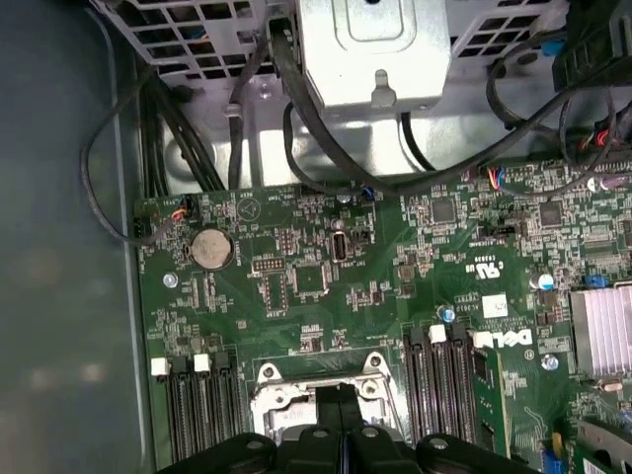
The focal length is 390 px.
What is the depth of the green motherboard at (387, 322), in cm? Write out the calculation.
True span ≈ 22.8 cm
Opposite edges: (144, 322), (575, 322)
Span in pixels = 575 − 144 = 431 px
Depth = focal length × true span / span in pixels = 390 × 22.8 / 431 = 20.6 cm
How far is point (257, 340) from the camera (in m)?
0.204
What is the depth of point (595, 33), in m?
0.142
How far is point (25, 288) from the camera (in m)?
0.125
